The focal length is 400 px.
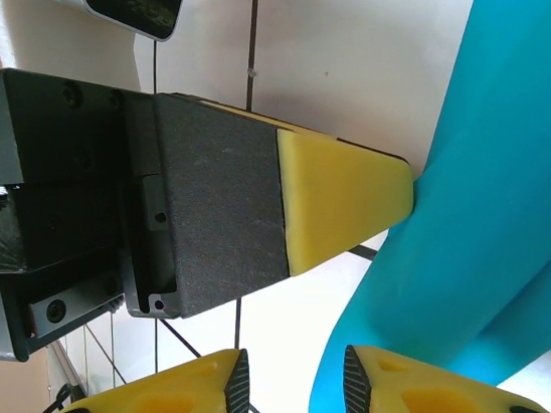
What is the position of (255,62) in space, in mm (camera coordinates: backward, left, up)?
(-169, 8, 60)

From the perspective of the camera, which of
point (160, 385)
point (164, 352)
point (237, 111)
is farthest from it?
point (164, 352)

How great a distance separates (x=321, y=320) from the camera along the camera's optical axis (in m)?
0.152

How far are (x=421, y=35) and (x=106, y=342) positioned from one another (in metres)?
0.390

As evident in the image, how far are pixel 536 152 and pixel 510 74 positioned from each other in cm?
2.0

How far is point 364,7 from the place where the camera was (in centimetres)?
12.5

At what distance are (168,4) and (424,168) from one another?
0.315ft

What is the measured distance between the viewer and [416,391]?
6.7cm

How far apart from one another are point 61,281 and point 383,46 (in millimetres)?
114

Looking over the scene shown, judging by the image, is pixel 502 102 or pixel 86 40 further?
pixel 86 40

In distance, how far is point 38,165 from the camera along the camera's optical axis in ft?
0.293

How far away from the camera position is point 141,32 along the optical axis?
0.126m

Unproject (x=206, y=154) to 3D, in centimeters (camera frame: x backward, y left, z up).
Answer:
(-9.7, 1.7, 1.3)

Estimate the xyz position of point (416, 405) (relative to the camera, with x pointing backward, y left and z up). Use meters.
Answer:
(-0.067, -0.025, -0.035)

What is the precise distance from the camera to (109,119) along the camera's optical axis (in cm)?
10.8

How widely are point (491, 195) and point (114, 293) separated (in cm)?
10.7

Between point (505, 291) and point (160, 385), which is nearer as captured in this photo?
point (160, 385)

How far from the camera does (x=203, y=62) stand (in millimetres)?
202

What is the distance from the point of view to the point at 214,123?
95 mm

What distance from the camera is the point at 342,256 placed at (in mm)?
140

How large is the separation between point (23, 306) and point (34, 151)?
0.125ft

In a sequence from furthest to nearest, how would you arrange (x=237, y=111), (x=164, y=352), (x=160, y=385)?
(x=164, y=352), (x=237, y=111), (x=160, y=385)

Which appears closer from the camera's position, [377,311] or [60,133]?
[60,133]
